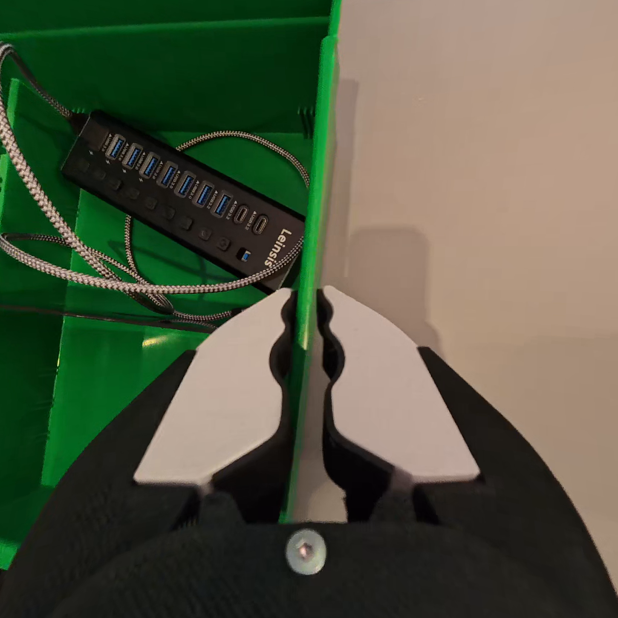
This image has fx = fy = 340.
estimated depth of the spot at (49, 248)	23.1 cm
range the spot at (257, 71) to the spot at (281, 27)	3.0 cm
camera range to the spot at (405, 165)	21.3 cm
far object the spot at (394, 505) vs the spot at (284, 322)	The spot at (284, 322)
